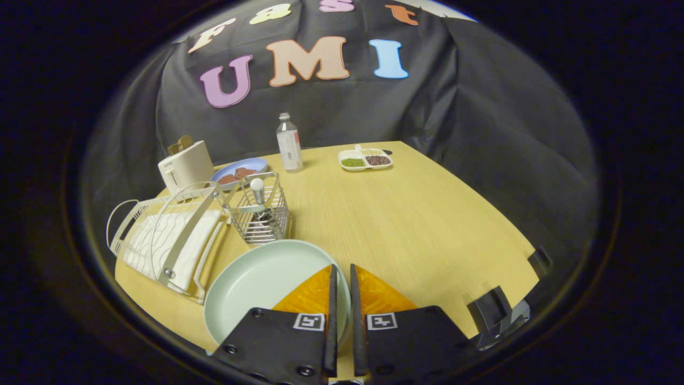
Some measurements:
depth to the point at (468, 296) = 165 millimetres
the point at (270, 142) camera range = 775 millimetres
the point at (380, 284)-the point at (264, 140) closer to camera = the point at (380, 284)
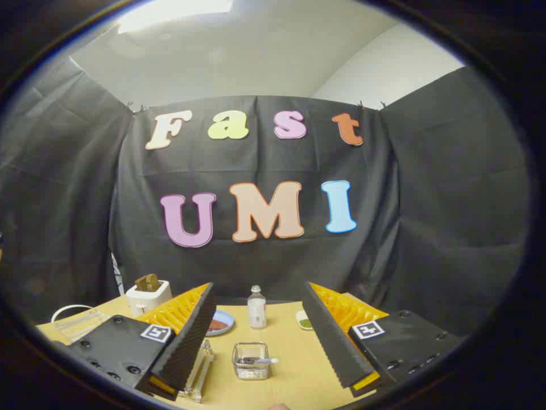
depth to the point at (412, 211) = 884 millimetres
the point at (300, 217) camera range = 972 millimetres
the point at (143, 279)-the point at (212, 150) closer to camera = the point at (143, 279)
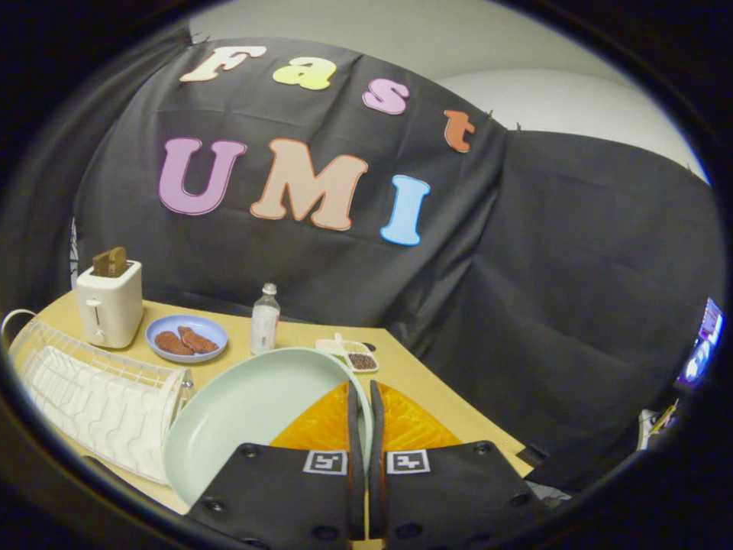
depth to the point at (393, 350) = 751 millimetres
the point at (519, 426) camera range = 691 millimetres
the point at (515, 402)-the point at (198, 163) closer to camera = the point at (198, 163)
